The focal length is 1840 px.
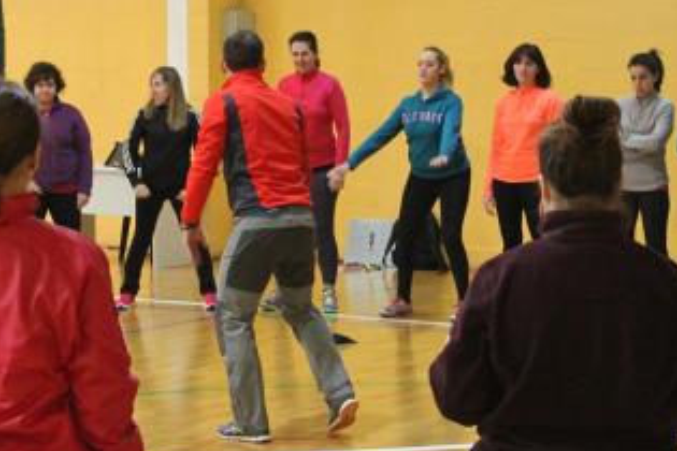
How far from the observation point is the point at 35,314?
3.32 meters

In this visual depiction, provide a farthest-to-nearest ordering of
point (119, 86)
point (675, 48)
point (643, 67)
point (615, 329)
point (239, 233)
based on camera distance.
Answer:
1. point (119, 86)
2. point (675, 48)
3. point (643, 67)
4. point (239, 233)
5. point (615, 329)

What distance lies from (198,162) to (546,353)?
16.5 feet

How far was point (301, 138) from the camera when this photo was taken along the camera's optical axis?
8.26 meters

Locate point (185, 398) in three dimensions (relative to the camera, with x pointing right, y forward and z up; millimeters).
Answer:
(-778, 9372, -882)

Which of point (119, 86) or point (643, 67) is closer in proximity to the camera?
point (643, 67)

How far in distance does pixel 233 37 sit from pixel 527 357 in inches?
201

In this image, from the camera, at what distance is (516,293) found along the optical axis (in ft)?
10.6

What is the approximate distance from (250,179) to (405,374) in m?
2.30

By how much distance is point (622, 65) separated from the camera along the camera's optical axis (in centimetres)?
1447

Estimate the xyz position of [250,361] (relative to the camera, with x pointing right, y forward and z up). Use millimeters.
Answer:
(-391, 8157, -605)

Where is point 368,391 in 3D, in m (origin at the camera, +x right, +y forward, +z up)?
(0.15, 9.49, -0.86)

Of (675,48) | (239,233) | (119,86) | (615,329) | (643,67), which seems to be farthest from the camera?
(119,86)

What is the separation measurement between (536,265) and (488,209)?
8.83 meters

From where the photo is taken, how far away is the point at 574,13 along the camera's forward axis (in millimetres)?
14741

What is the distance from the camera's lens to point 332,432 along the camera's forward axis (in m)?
8.34

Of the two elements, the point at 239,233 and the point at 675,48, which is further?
the point at 675,48

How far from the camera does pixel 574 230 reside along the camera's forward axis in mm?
3303

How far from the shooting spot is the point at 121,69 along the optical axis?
57.6 ft

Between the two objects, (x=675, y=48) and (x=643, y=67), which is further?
(x=675, y=48)

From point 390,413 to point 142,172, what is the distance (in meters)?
4.20

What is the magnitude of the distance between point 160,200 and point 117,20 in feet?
17.3

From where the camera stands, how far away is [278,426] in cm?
860
